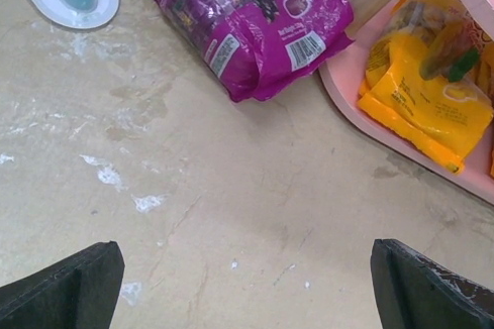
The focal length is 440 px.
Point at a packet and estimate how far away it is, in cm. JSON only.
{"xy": [419, 97], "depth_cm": 41.2}
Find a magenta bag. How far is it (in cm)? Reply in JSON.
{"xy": [253, 1], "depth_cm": 35.6}
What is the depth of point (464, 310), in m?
0.08
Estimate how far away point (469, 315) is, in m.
0.08
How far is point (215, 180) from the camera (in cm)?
37.7
